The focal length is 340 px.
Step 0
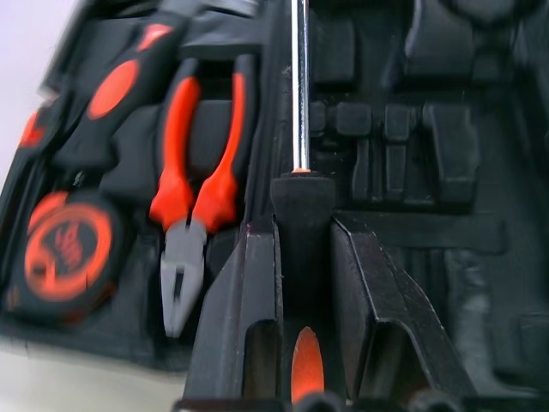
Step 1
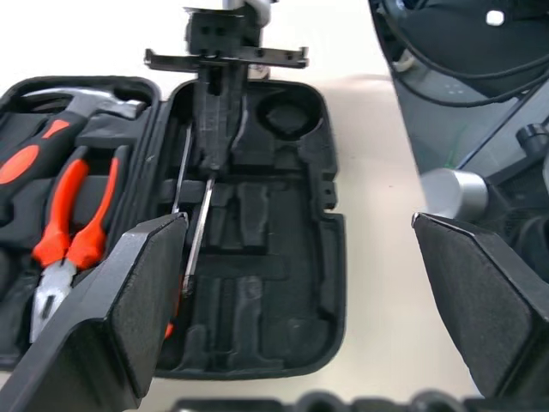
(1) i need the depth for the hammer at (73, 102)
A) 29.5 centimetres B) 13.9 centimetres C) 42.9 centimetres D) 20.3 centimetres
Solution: A)
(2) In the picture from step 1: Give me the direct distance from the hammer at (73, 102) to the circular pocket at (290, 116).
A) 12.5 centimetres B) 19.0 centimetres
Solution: B)
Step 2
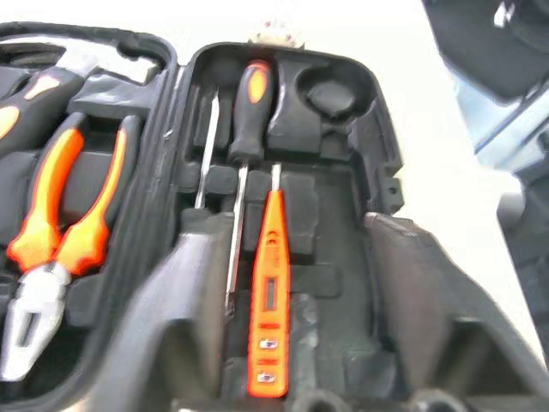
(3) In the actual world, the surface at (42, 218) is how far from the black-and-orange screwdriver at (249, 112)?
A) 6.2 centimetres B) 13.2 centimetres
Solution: B)
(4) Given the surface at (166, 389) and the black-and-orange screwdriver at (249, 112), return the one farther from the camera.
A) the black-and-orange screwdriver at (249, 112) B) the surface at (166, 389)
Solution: A)
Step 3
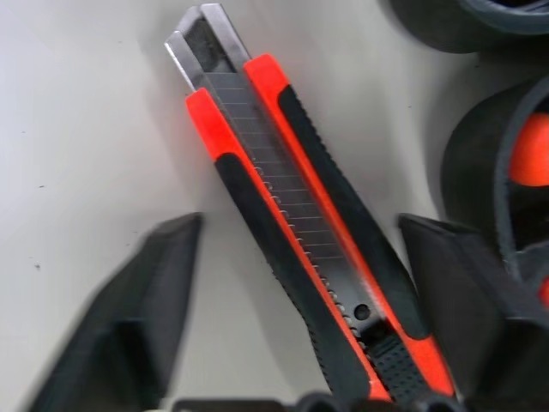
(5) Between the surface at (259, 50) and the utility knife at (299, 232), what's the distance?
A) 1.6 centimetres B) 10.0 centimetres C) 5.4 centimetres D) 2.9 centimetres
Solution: C)
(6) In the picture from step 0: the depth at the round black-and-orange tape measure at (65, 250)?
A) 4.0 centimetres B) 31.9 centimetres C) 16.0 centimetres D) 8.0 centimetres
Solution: C)
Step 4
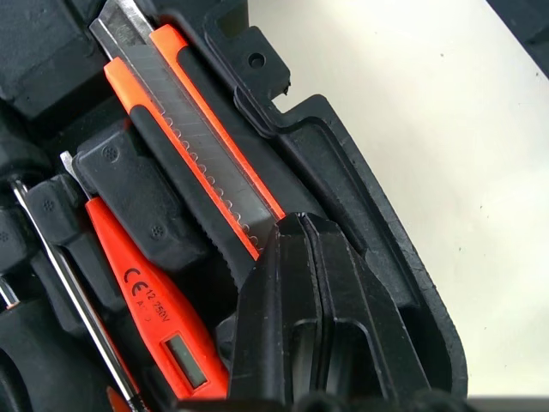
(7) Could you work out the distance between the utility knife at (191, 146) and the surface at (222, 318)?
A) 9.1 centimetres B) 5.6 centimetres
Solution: B)
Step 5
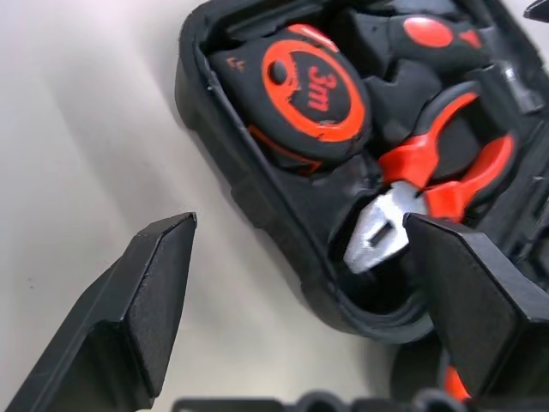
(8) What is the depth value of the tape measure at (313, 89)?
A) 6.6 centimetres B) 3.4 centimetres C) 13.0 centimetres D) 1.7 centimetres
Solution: C)
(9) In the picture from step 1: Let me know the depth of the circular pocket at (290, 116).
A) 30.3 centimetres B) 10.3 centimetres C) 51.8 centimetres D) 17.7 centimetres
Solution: A)
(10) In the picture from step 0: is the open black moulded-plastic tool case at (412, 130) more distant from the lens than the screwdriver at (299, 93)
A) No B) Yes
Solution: B)
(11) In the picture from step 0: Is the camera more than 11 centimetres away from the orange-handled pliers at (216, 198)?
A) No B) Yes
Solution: B)
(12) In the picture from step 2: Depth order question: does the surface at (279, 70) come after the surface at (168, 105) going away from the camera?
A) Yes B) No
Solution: A)
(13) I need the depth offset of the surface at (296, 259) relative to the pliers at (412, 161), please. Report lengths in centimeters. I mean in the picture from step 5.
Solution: -2.9 centimetres
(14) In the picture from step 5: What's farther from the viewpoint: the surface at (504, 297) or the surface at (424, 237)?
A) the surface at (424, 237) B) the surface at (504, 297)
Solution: A)
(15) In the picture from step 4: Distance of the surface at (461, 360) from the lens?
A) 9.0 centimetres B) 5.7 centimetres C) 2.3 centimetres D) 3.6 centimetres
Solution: A)
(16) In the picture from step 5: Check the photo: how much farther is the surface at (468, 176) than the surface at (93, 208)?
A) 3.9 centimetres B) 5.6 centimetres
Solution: B)
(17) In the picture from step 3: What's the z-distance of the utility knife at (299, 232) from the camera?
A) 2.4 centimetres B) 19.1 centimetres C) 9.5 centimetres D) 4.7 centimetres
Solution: C)
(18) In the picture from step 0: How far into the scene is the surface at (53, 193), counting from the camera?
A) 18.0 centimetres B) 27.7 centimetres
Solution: A)
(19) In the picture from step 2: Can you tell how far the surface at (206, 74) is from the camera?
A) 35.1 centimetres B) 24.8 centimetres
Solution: B)
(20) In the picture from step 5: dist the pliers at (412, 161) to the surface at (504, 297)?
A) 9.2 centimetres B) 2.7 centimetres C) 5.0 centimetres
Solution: A)
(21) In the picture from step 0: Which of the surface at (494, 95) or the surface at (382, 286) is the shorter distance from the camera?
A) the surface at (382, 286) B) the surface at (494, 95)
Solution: A)
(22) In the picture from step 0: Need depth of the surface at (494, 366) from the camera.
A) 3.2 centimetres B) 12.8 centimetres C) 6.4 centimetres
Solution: B)
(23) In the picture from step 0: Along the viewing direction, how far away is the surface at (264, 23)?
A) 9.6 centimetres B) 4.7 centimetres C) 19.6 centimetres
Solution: C)
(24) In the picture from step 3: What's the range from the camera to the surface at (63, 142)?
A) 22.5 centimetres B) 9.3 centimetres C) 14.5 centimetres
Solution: B)
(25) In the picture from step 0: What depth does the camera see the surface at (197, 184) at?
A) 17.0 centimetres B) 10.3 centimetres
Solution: A)
